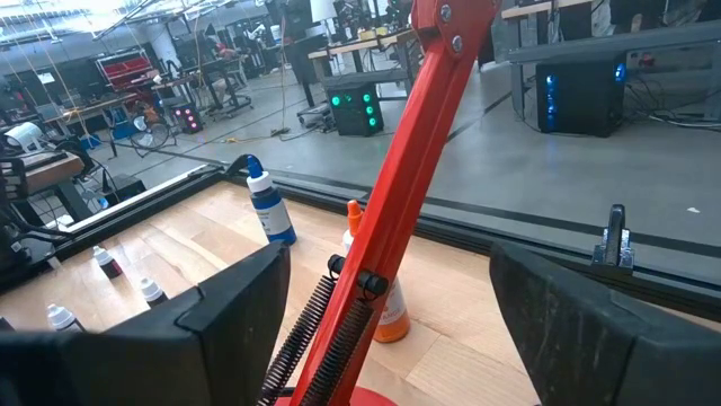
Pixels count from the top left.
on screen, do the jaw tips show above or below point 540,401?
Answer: above
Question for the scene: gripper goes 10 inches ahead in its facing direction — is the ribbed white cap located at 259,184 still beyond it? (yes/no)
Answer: yes
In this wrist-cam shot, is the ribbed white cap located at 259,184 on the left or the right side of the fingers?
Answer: left
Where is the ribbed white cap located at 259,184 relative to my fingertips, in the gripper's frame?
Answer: left 5.0 inches, down 2.9 inches, forward 12.1 inches
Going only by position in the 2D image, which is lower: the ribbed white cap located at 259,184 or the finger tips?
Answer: the finger tips
